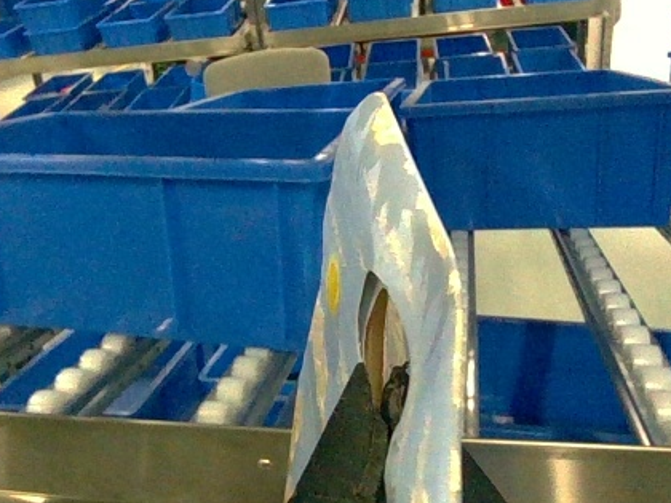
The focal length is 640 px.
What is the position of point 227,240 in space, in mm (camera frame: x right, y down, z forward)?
(-91, -10, 542)

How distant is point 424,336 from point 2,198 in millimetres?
595

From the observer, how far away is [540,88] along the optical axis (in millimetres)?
1093

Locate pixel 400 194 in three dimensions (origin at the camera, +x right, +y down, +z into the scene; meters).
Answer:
(0.010, -0.009, 0.096)

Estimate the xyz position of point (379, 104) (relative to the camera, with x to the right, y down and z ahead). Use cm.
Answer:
(0.8, -2.8, 12.0)

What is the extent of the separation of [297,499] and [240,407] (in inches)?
17.96

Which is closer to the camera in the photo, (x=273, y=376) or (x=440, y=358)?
(x=440, y=358)

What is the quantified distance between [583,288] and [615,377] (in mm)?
173

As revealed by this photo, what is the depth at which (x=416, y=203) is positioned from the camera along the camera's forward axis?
91mm

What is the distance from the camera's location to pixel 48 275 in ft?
1.98

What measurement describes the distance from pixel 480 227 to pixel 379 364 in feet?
2.58

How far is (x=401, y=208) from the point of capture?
0.09m

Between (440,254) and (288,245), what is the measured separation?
1.482 feet

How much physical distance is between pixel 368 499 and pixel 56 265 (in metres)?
0.59

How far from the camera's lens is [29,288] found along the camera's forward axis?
0.62 m

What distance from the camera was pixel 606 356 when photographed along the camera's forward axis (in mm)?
590

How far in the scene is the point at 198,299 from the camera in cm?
57.3

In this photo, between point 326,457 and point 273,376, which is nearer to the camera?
point 326,457

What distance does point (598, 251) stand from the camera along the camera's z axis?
783 millimetres

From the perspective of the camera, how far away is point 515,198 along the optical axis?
835mm
